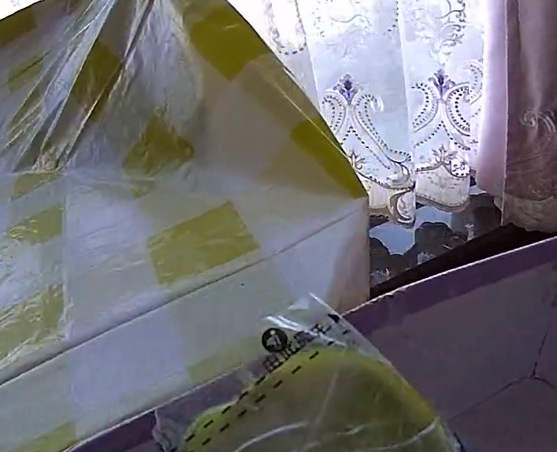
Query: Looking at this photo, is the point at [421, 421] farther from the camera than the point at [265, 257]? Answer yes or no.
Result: No
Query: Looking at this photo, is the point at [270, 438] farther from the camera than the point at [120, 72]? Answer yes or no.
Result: No
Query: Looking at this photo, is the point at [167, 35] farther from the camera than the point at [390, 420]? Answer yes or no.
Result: Yes
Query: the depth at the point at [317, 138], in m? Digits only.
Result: 0.275
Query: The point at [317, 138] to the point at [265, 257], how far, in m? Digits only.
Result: 0.078
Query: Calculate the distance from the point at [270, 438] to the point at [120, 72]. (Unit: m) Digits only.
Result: 0.352
